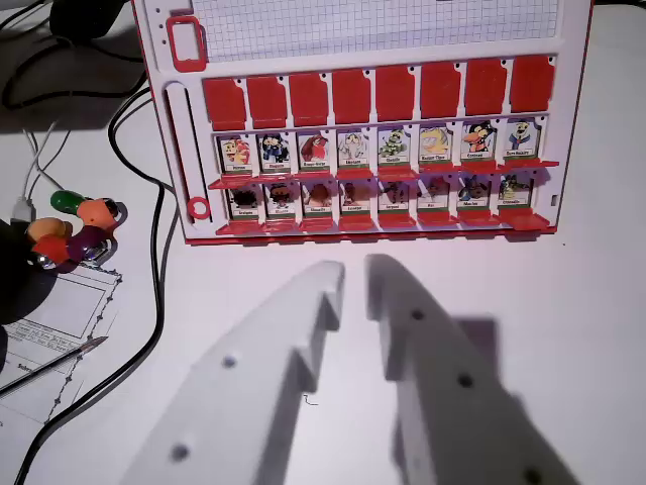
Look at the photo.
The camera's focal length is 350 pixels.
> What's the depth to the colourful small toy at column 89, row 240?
~30 centimetres
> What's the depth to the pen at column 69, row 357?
~28 centimetres
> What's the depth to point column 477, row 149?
~27 centimetres
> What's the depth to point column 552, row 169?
~27 centimetres
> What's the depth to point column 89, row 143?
~37 centimetres
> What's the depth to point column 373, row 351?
~26 centimetres
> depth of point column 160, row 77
~26 centimetres
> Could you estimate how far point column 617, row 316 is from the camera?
~26 centimetres
